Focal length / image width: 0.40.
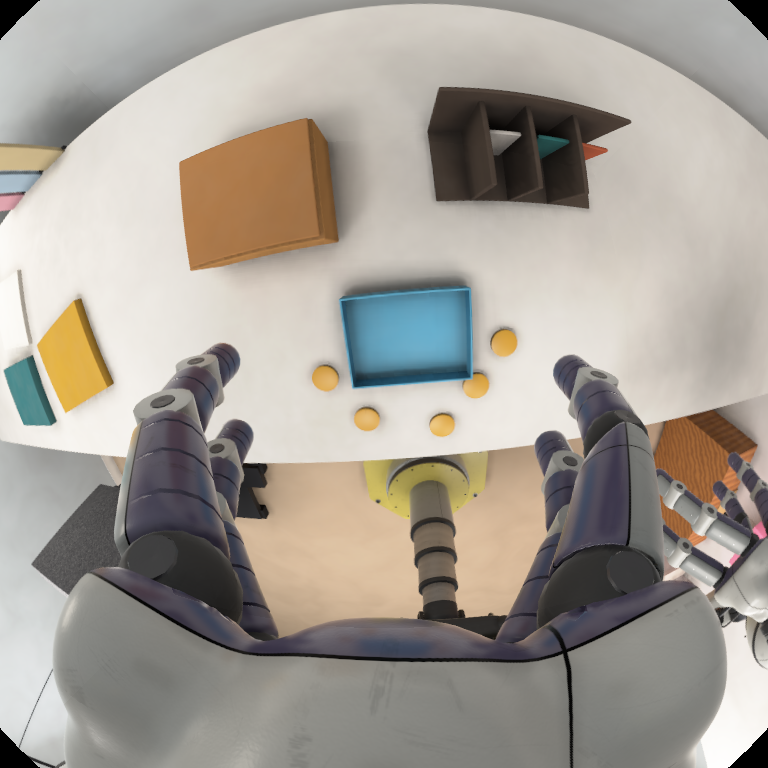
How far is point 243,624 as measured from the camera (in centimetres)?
7.8

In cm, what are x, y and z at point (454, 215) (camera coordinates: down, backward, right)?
(-20.9, -34.0, 8.7)

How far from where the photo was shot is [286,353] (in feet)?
1.38

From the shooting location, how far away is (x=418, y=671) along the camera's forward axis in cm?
2.5

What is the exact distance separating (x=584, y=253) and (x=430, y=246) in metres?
0.22

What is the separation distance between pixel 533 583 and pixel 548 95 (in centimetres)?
53.0

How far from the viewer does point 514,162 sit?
0.888ft

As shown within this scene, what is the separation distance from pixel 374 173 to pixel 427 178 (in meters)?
0.07

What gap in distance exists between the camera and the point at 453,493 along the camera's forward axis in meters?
1.26

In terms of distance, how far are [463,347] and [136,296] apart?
0.53 m

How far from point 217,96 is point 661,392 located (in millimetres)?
890

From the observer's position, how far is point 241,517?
1.53 metres

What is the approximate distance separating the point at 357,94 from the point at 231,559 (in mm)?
476

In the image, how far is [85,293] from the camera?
0.38 m

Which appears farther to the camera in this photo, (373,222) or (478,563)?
(478,563)

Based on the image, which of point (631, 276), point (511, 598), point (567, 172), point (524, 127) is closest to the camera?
point (524, 127)

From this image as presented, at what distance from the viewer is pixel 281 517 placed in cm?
159.9

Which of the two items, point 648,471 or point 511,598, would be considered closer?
point 648,471

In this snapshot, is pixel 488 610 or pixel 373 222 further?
pixel 488 610

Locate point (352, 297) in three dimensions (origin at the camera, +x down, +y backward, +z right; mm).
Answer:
(-104, -361, -38)

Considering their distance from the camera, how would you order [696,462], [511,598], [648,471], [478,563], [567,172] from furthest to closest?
[511,598] > [478,563] > [696,462] > [567,172] > [648,471]

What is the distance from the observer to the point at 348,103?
0.921ft

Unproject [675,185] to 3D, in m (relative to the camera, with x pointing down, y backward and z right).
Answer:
(-0.328, -0.272, 0.482)
